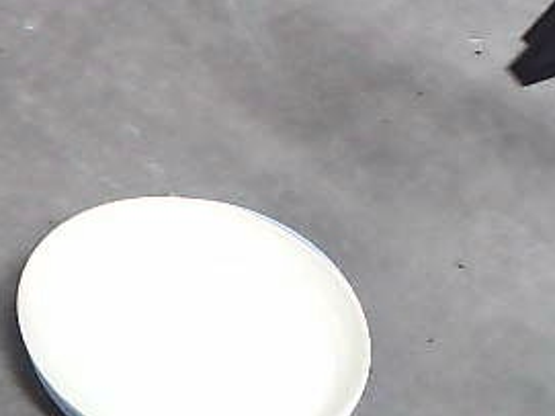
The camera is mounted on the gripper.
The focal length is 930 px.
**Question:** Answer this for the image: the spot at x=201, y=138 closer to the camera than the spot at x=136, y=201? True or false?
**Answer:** False.

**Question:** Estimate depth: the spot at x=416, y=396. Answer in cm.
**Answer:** 55.3 cm.

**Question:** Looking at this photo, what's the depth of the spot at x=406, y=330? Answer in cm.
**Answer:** 59.1 cm.

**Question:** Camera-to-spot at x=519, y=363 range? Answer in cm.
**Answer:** 58.9 cm.

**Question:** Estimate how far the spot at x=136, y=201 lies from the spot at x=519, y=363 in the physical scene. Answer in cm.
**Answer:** 26.0 cm.

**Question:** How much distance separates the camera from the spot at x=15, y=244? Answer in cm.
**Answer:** 57.3 cm.

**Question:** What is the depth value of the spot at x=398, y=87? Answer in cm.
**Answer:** 77.6 cm.

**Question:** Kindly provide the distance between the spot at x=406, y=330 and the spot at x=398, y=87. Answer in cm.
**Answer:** 25.4 cm.

